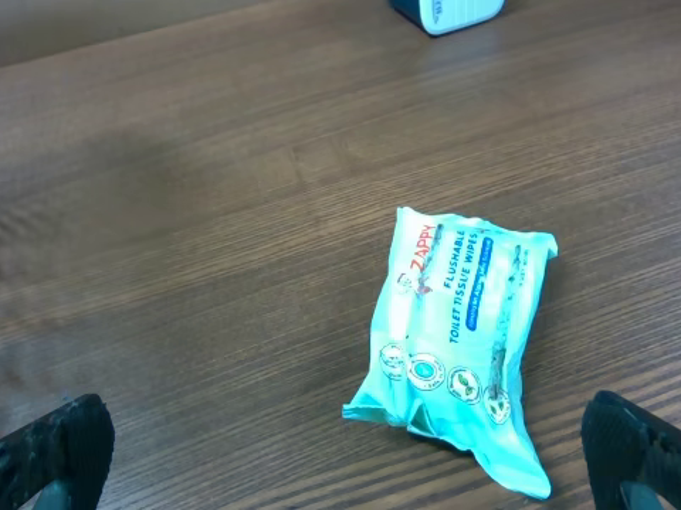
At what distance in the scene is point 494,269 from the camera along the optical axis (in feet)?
0.644

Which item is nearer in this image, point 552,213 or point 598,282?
point 598,282

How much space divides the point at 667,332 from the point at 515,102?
197mm

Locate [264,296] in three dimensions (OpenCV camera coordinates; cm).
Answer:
(-4.1, 2.2, 24.9)

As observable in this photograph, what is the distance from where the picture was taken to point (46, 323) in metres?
0.256

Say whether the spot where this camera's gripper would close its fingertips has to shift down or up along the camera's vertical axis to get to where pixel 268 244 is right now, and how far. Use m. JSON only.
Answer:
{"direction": "up", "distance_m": 0.040}

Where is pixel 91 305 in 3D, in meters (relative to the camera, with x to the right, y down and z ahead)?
(-0.140, 0.028, 0.260)

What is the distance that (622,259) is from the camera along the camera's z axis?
0.768 ft

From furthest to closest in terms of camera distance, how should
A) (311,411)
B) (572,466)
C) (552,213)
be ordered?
(552,213) → (311,411) → (572,466)

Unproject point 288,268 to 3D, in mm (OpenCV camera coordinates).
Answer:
(-29, 8, 259)

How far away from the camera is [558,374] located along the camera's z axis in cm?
20.0

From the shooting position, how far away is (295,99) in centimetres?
37.4

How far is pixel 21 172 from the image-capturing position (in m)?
0.357

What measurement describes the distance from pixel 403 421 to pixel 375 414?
0.51 inches

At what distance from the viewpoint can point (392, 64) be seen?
0.392 metres

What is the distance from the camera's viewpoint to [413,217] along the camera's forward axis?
219mm

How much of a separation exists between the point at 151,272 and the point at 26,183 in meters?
0.158

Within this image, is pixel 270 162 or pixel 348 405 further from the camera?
pixel 270 162

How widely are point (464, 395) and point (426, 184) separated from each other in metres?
0.150

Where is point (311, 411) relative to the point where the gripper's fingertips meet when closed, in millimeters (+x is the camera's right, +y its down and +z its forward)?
(-14, 35, 109)

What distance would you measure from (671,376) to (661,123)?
190 mm

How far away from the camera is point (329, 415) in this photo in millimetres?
201

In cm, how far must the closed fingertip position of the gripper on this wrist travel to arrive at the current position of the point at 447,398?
9.5

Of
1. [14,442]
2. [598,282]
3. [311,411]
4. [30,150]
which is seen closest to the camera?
[14,442]

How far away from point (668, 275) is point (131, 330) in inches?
10.93

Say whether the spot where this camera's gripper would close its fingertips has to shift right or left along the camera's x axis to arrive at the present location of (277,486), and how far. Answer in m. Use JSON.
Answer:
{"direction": "left", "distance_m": 0.027}
